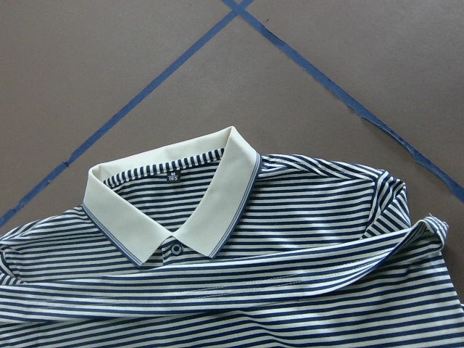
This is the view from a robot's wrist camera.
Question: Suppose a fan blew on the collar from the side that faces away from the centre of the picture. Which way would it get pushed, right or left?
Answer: Right.

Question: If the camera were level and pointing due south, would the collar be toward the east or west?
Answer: East.

